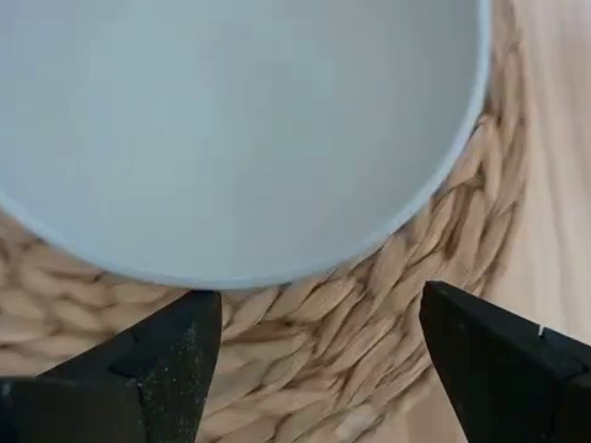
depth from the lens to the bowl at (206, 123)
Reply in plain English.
Depth: 13.7 centimetres.
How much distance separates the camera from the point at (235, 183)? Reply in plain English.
Close to 12.3 centimetres.
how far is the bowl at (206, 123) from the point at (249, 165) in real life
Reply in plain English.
It comes to 2.4 centimetres.
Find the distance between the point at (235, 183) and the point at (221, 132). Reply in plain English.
I'd say 2.4 centimetres.
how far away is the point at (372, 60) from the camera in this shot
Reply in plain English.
The depth is 13.3 centimetres.
